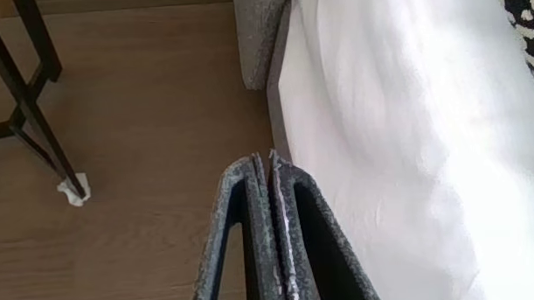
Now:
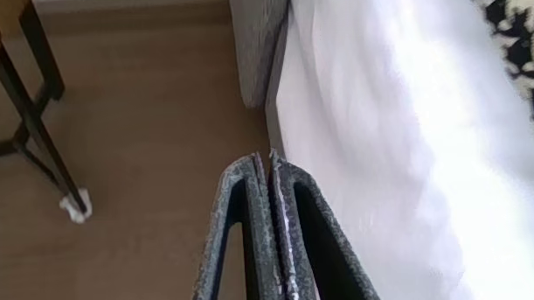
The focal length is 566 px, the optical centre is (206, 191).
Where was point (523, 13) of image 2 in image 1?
out of view
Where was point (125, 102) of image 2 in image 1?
[123, 83]
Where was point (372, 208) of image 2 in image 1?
[379, 203]
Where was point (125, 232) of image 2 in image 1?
[124, 216]
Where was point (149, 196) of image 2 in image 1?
[148, 179]
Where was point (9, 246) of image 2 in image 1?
[6, 230]
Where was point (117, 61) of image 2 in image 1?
[115, 41]
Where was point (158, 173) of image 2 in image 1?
[157, 156]
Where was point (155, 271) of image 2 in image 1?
[154, 256]
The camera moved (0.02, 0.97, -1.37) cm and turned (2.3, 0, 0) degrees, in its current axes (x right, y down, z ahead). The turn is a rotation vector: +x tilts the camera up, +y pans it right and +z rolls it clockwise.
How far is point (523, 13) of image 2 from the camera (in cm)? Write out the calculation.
In image 1: out of view, so can't triangulate
Depth ≈ 22.6 cm
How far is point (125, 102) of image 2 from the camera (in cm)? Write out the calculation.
In image 1: (123, 83)
Lens distortion: small
Without the rotation = (123, 83) rotated by (-2.3, 0, 0) degrees = (124, 106)
Shift in y = 106 − 102 = 4 px, too small to triangulate
Depth ≈ 94.3 cm
